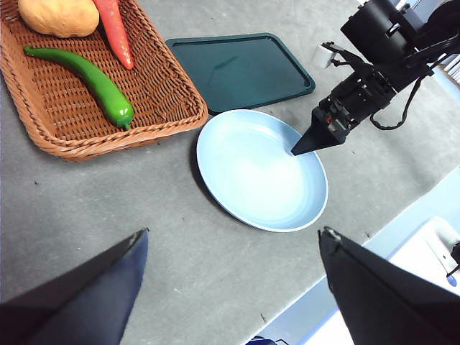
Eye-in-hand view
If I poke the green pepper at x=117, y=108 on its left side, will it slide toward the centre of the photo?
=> yes
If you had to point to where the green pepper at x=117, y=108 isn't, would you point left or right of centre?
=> right
